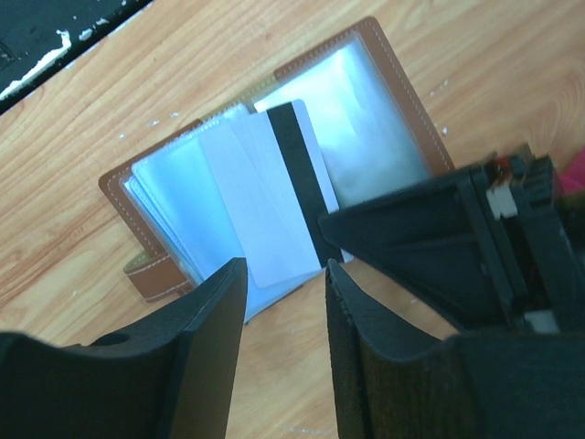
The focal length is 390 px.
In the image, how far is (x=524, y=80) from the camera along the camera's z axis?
21.9cm

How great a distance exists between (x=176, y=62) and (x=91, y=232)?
0.095 meters

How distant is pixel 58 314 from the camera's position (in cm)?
20.3

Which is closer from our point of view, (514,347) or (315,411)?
(514,347)

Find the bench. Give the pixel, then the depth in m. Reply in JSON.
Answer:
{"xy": [508, 54], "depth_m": 0.215}

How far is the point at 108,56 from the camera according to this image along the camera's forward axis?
0.186 metres

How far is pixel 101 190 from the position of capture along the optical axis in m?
0.193

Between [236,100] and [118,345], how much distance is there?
0.500 feet

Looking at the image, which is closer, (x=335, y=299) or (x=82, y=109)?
(x=335, y=299)

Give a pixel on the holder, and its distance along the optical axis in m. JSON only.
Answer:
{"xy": [371, 119], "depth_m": 0.195}

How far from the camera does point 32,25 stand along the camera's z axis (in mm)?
180

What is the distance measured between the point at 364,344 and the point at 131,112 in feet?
0.563

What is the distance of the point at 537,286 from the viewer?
137mm

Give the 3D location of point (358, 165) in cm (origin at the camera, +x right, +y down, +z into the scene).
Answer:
(3.4, -2.8, 20.0)

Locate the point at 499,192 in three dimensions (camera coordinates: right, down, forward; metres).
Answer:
(0.064, -0.008, 0.119)

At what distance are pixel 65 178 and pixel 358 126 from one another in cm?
14.7

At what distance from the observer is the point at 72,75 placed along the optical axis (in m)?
0.185

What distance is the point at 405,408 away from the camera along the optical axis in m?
0.046

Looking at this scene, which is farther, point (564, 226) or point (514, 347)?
point (564, 226)
